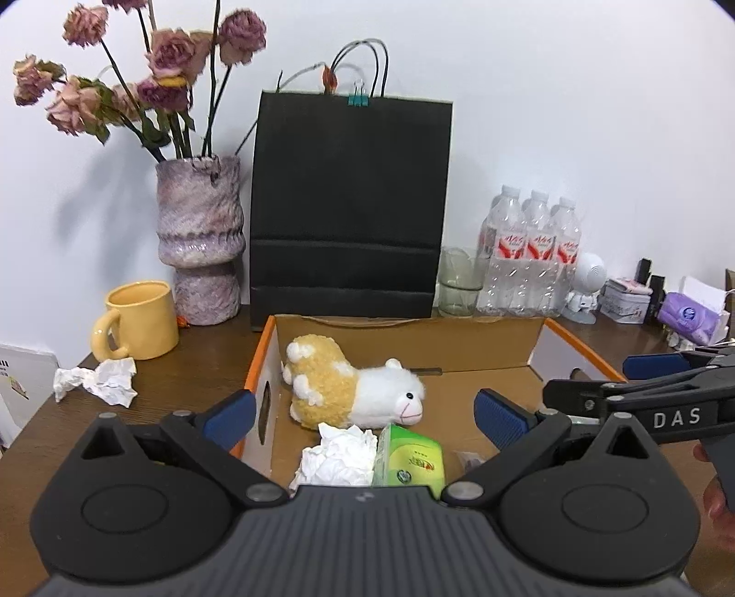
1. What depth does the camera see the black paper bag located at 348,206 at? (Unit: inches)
~16.8 inches
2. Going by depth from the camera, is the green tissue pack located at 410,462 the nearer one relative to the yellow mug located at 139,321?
yes
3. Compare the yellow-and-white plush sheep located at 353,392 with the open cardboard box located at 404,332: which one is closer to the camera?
the yellow-and-white plush sheep
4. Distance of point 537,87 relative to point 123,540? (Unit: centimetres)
~71.1 centimetres
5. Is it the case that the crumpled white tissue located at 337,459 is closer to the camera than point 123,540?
no
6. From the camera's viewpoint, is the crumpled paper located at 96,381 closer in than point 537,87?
yes
